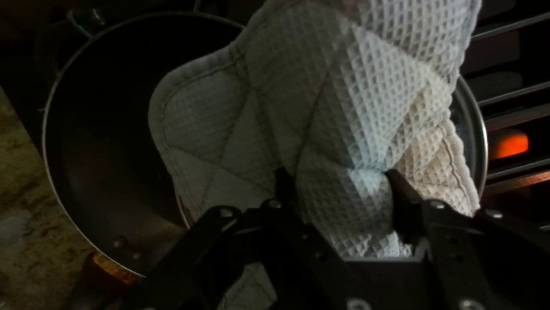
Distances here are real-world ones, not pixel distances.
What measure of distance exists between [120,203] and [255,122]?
16.7 cm

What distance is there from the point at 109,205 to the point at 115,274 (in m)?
0.054

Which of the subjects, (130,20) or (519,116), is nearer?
(130,20)

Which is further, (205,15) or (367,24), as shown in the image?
(205,15)

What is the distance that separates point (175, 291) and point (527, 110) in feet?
0.983

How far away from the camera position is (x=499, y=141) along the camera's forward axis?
0.893 feet

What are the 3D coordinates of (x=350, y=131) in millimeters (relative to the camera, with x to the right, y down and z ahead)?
(30, -10, 128)

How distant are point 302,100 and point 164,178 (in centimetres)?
17.4

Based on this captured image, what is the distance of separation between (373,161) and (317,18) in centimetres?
6.3

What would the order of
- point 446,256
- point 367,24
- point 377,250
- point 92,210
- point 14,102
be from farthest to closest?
point 14,102
point 92,210
point 377,250
point 367,24
point 446,256

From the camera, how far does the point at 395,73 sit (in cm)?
12.6

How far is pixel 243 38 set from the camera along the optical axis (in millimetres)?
140

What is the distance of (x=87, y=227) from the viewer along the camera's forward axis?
0.781 feet

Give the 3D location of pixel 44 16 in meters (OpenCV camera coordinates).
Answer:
(-0.204, -0.122, 0.276)

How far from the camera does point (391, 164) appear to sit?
14.7 cm

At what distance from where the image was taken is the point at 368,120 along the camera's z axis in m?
0.128

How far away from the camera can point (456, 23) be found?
0.411 ft

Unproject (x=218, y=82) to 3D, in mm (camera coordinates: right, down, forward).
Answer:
(-28, -35, 150)

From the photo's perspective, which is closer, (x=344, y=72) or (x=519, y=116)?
(x=344, y=72)

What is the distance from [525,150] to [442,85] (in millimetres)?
198

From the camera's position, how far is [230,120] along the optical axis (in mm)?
156

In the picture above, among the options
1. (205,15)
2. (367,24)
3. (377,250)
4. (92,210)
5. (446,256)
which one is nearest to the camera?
(446,256)

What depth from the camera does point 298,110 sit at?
133 mm
